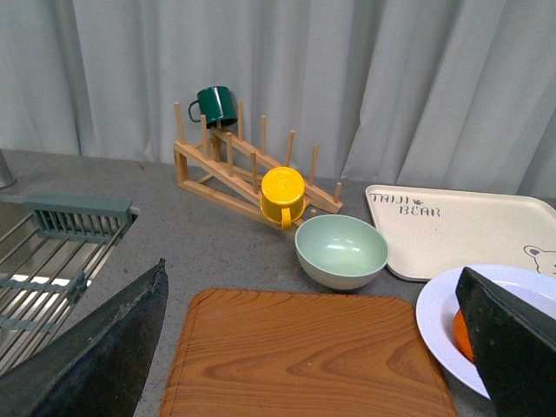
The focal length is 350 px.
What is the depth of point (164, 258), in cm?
54.0
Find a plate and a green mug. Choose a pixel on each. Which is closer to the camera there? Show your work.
Plate: at (439, 322), depth ≈ 43.2 cm
Green mug: at (215, 104), depth ≈ 69.1 cm
Comparison: 43.2 < 69.1
Answer: plate
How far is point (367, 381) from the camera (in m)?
0.38
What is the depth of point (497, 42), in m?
0.61
